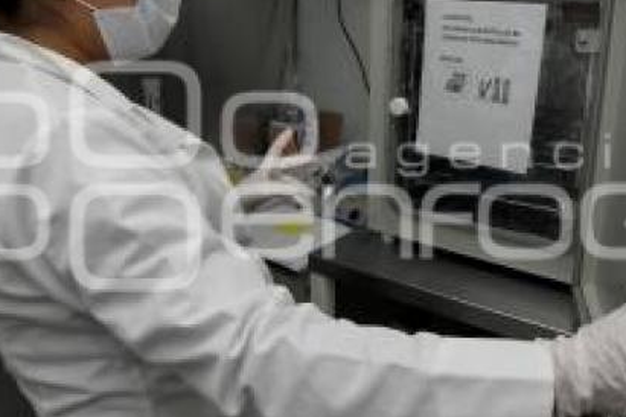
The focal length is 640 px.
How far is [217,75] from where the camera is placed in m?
1.73

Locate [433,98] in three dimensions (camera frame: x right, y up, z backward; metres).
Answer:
(0.21, 0.19, -1.09)

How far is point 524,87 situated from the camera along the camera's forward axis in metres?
0.98

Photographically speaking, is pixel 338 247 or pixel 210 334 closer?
pixel 210 334

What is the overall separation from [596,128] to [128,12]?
635 mm

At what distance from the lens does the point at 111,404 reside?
750 millimetres

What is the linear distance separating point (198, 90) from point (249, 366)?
47.7 inches

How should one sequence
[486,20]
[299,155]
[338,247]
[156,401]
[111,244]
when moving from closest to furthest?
[111,244] → [156,401] → [486,20] → [338,247] → [299,155]

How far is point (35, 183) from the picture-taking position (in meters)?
0.62

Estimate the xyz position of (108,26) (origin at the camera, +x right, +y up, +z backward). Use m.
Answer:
(-0.24, 0.22, -0.78)

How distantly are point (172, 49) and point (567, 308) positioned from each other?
1.13m

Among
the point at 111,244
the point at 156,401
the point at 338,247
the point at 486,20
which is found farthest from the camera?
the point at 338,247

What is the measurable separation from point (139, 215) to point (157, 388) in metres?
0.25

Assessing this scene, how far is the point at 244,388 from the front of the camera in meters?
0.61

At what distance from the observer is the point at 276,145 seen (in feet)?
4.41

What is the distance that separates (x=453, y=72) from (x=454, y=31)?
0.22 ft

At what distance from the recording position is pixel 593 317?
0.83m

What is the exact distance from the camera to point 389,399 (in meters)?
0.62

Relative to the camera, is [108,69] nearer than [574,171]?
No

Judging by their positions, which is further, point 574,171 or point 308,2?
point 308,2

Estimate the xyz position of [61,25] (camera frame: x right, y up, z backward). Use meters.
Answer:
(-0.29, 0.21, -0.76)

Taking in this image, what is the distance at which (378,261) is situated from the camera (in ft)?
3.82

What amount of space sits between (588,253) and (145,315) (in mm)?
632
